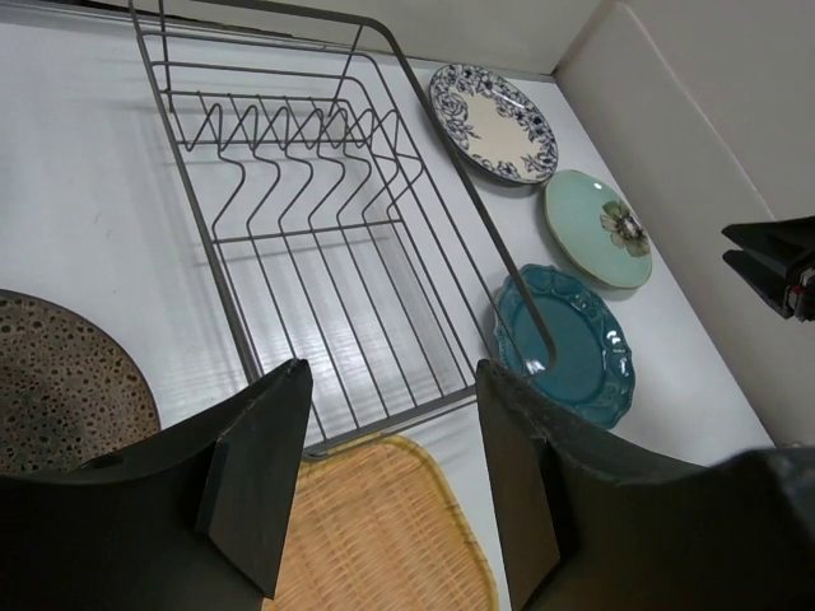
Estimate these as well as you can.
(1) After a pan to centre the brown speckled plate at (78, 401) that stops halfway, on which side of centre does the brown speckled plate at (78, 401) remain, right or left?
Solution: left
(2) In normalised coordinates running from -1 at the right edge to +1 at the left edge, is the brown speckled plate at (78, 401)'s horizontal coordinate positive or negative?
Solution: positive
